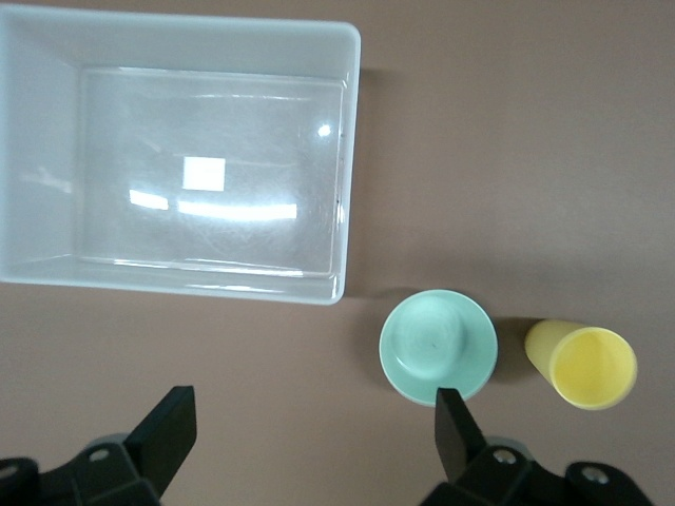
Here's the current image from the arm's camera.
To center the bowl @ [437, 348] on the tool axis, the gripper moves 12 cm right and 7 cm down.
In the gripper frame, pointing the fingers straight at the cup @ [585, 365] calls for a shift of 26 cm right and 7 cm down.
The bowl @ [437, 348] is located 32 cm from the end effector's fingertips.
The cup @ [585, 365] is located 37 cm from the end effector's fingertips.
